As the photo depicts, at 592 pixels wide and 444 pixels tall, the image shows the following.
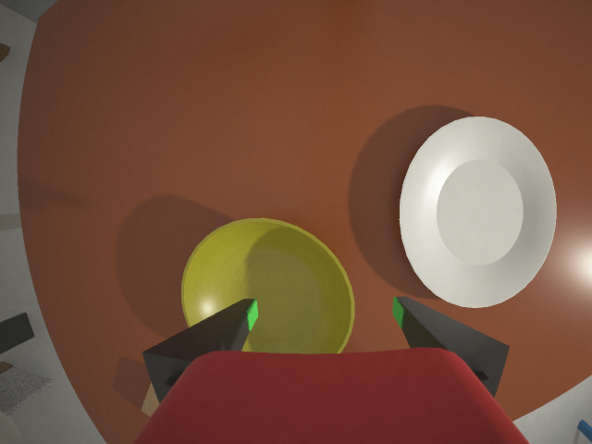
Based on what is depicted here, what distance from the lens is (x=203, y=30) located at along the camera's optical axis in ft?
0.882

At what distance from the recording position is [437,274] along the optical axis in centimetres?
24.4

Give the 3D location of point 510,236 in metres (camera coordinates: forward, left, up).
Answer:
(0.240, -0.230, -0.016)

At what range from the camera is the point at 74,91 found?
298 mm

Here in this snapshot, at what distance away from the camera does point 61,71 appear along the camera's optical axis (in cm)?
30.2

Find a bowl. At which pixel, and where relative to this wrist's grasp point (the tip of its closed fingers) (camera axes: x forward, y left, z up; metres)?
(279, 283), offset (0.123, 0.032, -0.013)

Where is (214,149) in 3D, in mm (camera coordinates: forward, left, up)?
(276, 86, 74)

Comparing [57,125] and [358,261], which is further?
[57,125]

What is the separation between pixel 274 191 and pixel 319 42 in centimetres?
16.7

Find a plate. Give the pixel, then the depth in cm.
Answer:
(477, 212), 24.3 cm

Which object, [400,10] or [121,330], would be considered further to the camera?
[121,330]

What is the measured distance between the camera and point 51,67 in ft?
1.002

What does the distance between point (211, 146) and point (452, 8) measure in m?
0.328

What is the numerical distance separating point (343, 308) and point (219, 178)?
0.174 metres

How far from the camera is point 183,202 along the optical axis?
284 millimetres

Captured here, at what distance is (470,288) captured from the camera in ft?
0.791

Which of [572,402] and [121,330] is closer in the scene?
[121,330]

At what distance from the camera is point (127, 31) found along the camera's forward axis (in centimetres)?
28.2

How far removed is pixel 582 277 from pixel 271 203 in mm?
420
